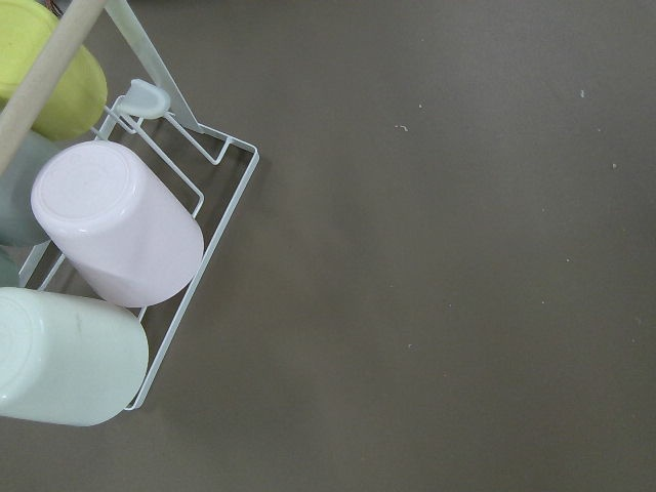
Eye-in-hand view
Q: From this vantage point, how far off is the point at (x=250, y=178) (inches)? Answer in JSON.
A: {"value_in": 16.1}
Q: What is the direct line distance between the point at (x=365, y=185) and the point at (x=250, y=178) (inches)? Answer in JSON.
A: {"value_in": 3.9}
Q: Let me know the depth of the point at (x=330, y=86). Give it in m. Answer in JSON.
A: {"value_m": 0.428}
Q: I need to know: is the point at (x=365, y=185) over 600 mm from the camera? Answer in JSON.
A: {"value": false}
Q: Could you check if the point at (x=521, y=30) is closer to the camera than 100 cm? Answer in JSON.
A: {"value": true}
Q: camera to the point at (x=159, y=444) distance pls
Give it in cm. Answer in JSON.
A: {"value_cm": 35.8}
